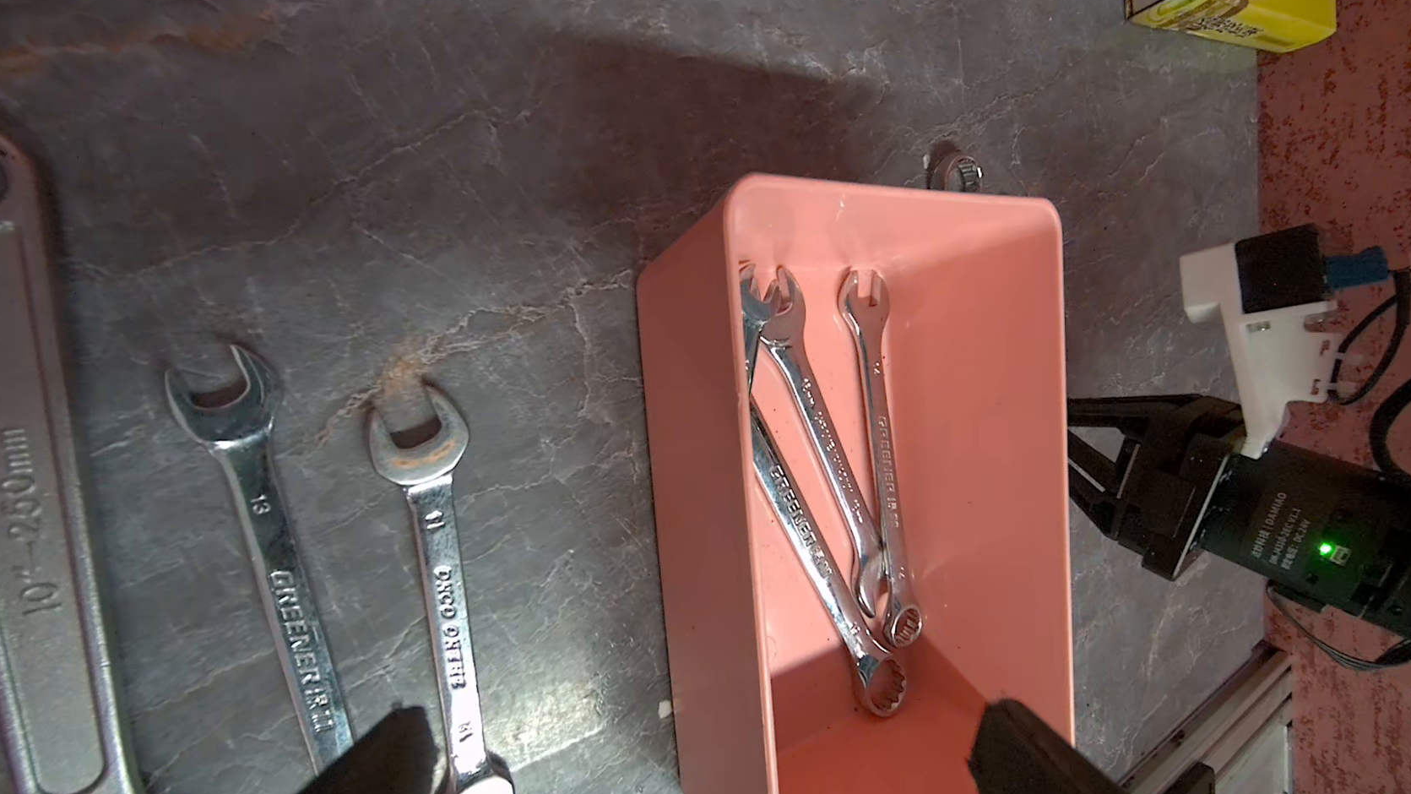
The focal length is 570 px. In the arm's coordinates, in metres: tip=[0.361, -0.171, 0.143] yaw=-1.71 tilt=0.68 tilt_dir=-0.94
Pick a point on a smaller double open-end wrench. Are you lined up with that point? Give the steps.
Smaller double open-end wrench: pixel (444, 592)
Spot straight below the gripper: (526, 550)
Gap right in the picture ≈ -0.028 m
Gap up in the picture ≈ -0.009 m
Picture right, in the arm's axes = (cos(yaw), sin(yaw)) = (cos(-1.71), sin(-1.71)) = (-0.139, -0.990)
Picture up, in the arm's axes = (-sin(yaw), cos(yaw)) = (0.990, -0.139)
Move = gap right · picture right + gap up · picture up = -0.028 · (-0.139, -0.990) + (-0.009) · (0.990, -0.139) = (-0.005, 0.029) m
Target = tip + move = (0.361, -0.171) + (-0.005, 0.029) = (0.356, -0.142) m
Distance to move = √((-0.005)² + 0.029²) = 0.029 m
Lined up (within 0.02 m)? 0.029 ≥ 0.02, so no
